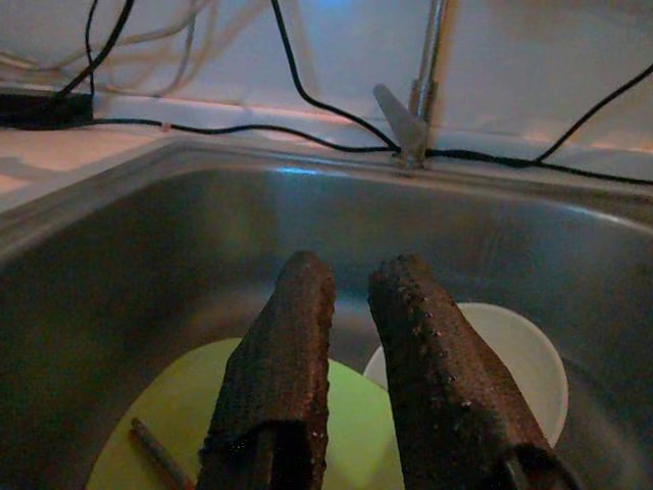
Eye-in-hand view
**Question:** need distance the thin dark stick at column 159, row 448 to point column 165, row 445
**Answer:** about 0.5 centimetres

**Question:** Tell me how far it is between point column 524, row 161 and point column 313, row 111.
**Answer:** about 25.7 centimetres

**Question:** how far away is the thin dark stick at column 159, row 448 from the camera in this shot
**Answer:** about 29.8 centimetres

